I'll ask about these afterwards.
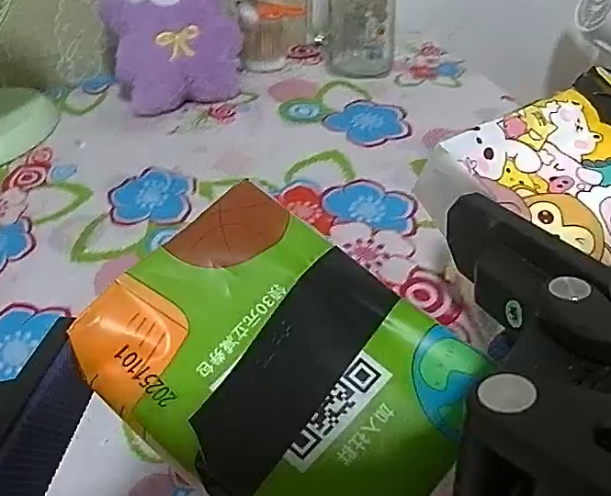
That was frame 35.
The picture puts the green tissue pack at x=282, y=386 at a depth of 0.101 metres.
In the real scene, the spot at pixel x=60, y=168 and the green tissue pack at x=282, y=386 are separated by 0.466 metres, point to point.
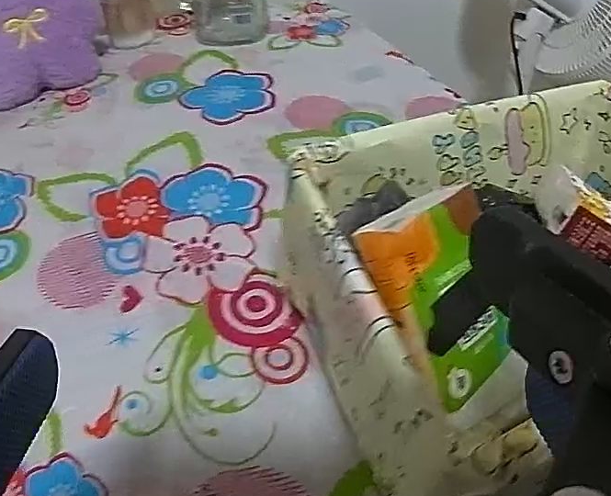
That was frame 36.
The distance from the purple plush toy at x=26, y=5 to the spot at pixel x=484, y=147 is 0.435 metres.
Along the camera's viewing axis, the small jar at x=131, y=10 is 0.541 metres out.
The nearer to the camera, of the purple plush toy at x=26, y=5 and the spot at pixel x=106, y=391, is the spot at pixel x=106, y=391.
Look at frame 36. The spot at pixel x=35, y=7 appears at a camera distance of 0.457 metres.
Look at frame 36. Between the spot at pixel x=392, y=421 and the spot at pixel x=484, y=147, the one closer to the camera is the spot at pixel x=392, y=421.
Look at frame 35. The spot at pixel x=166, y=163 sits 0.493 metres from the camera.
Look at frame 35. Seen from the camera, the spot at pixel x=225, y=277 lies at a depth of 0.111 metres.
